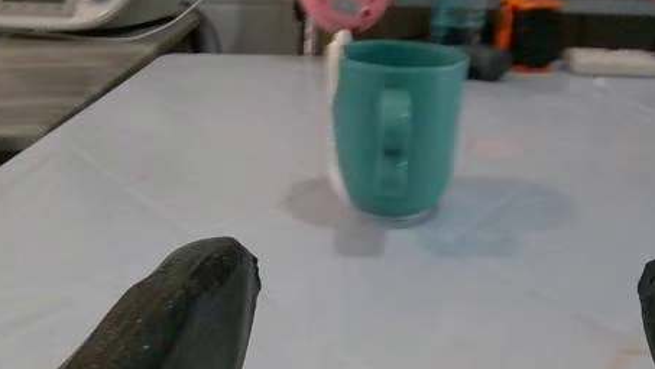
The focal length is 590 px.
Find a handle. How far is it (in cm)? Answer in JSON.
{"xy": [395, 125], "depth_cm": 30.8}
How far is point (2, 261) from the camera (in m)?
0.304
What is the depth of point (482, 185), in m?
0.416
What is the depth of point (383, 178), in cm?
33.2
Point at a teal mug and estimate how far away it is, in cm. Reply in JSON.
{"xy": [399, 88], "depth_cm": 30.7}
